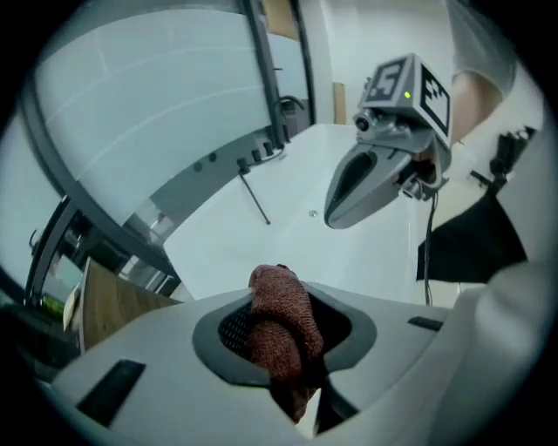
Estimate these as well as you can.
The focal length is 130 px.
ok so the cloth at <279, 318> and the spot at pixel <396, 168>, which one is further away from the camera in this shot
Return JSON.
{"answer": "spot at pixel <396, 168>"}
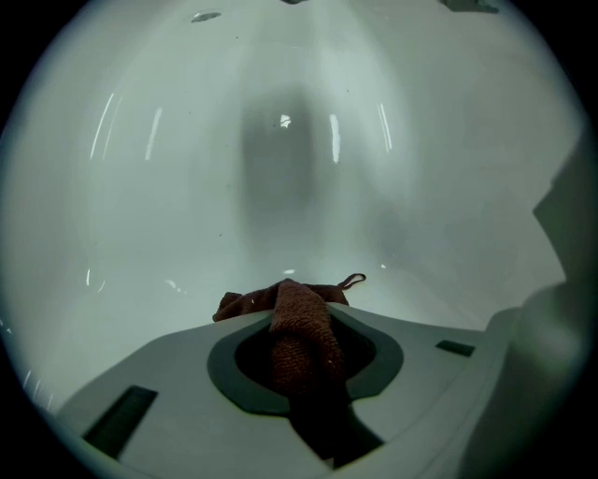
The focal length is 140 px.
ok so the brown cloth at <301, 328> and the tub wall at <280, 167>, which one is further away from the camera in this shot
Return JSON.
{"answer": "tub wall"}
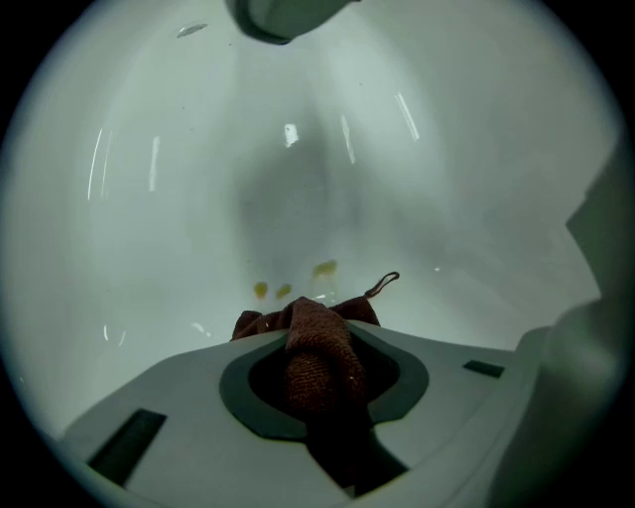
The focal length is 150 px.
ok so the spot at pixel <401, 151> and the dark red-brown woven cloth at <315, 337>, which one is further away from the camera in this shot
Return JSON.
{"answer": "spot at pixel <401, 151>"}
